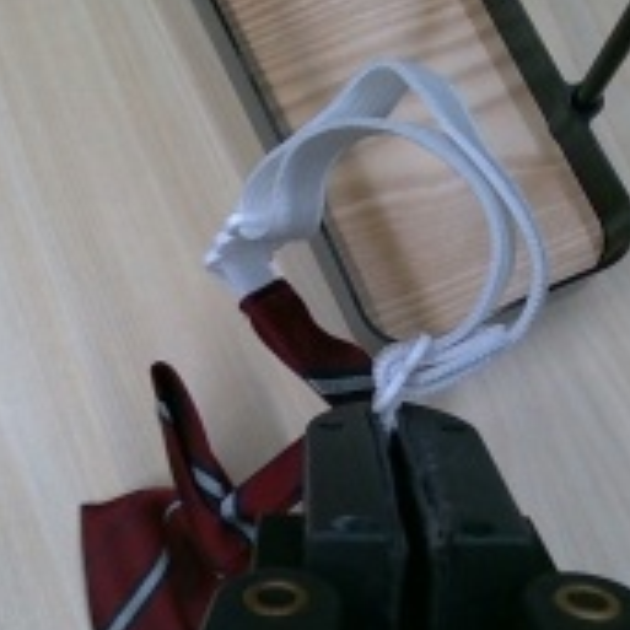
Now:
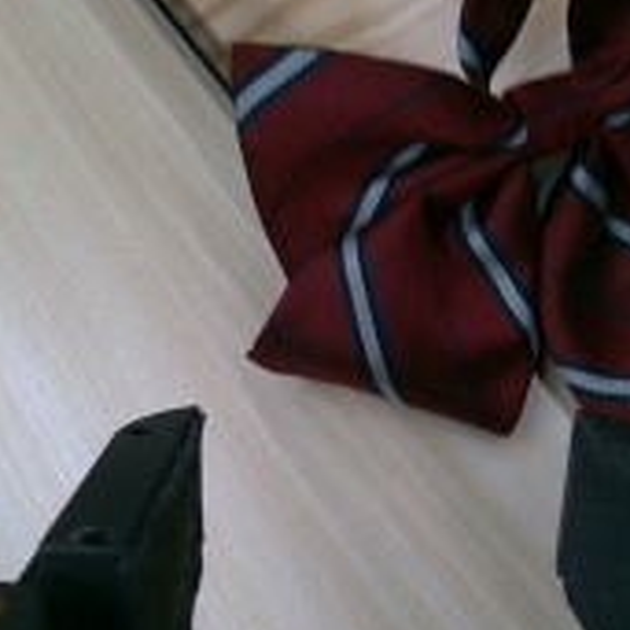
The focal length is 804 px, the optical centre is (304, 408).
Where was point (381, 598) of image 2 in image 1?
hidden
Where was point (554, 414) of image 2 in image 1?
hidden
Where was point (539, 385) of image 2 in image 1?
hidden
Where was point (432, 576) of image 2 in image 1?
hidden
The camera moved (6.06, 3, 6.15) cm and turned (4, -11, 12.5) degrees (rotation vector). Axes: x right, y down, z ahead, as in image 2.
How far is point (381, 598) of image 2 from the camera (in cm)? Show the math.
Same point in image 1: hidden, so can't triangulate
Estimated depth ≈ 19.5 cm
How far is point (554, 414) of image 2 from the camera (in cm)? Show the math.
Same point in image 1: hidden, so can't triangulate
Estimated depth ≈ 19.7 cm
